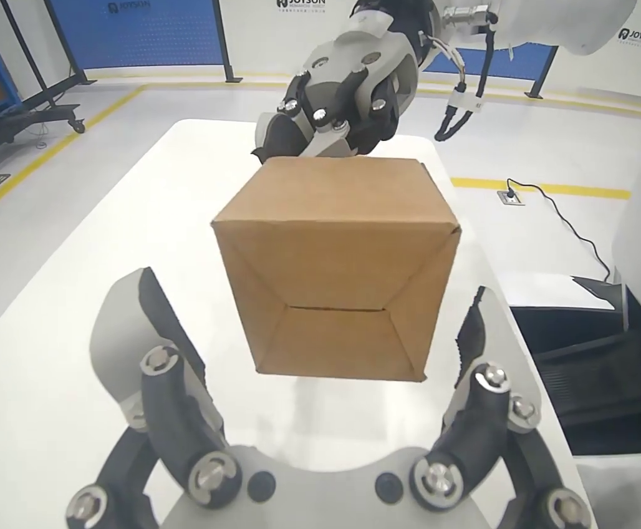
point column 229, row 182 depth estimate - 0.53 metres
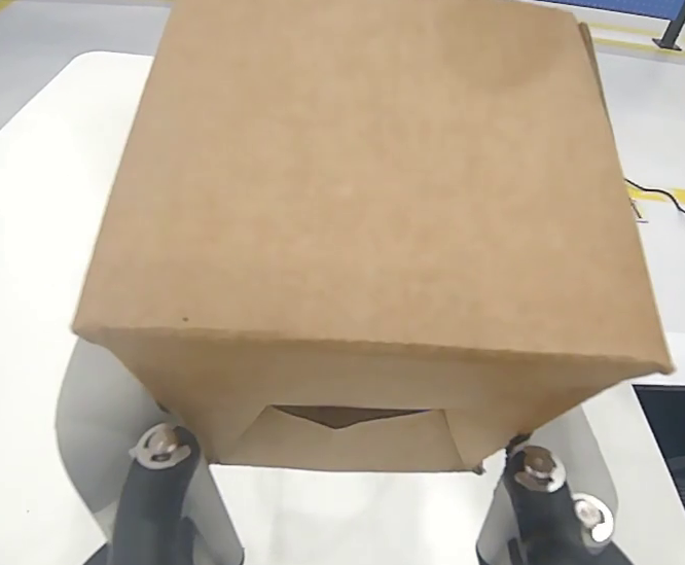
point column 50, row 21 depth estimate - 2.57 metres
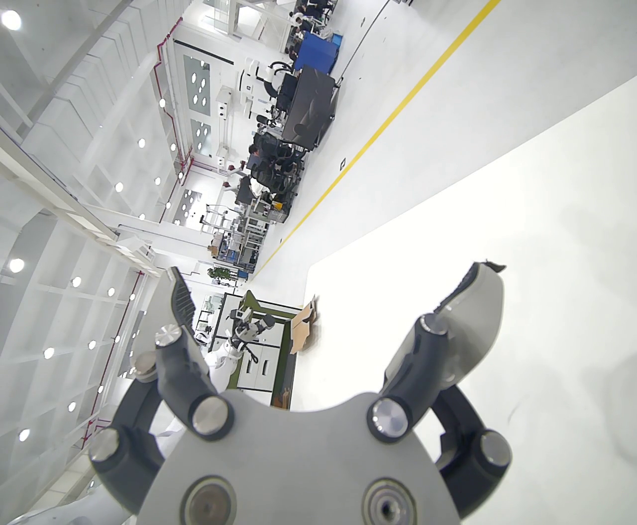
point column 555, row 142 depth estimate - 0.23 metres
